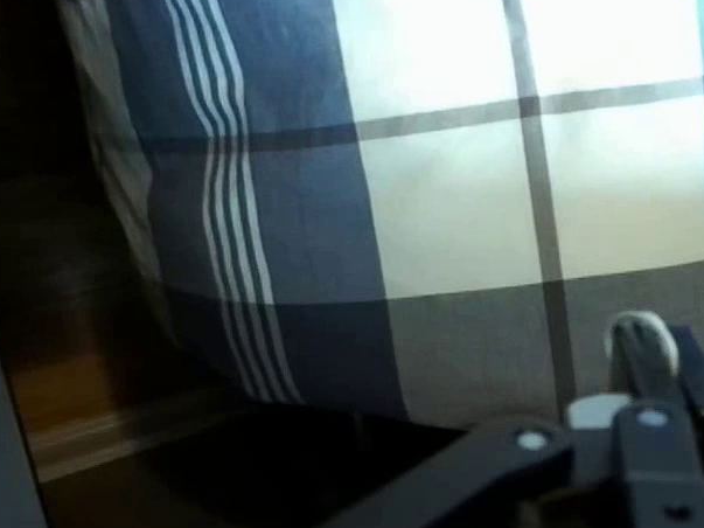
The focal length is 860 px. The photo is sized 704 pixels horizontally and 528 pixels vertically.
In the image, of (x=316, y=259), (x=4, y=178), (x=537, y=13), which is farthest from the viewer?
(x=4, y=178)

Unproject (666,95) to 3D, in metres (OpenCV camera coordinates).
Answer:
(0.139, -0.075, 0.366)

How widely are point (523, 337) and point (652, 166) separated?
0.097 meters

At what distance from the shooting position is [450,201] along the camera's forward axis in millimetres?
386

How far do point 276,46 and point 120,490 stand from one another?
0.504 meters

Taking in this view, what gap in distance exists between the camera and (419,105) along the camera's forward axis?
38.0cm

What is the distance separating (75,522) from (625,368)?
66.4 centimetres

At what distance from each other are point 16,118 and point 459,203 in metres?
0.631

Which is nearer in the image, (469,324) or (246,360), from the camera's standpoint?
(469,324)

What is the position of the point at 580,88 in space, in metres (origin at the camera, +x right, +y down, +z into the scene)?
(0.100, -0.077, 0.367)

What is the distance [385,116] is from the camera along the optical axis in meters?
0.386

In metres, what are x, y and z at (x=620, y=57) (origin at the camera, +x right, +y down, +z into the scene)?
(0.117, -0.090, 0.364)

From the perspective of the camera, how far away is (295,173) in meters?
0.411

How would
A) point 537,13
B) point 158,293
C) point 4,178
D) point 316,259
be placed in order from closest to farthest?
point 537,13, point 316,259, point 158,293, point 4,178

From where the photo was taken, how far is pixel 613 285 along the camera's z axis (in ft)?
1.246

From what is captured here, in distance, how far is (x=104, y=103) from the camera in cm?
49.9

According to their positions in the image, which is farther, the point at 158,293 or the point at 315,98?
the point at 158,293

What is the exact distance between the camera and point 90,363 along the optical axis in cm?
93.4

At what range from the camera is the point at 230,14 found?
1.340 feet

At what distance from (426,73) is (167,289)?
0.208m

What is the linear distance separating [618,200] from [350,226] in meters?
0.124

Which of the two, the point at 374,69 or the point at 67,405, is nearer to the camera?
the point at 374,69

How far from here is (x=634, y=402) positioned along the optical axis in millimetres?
125
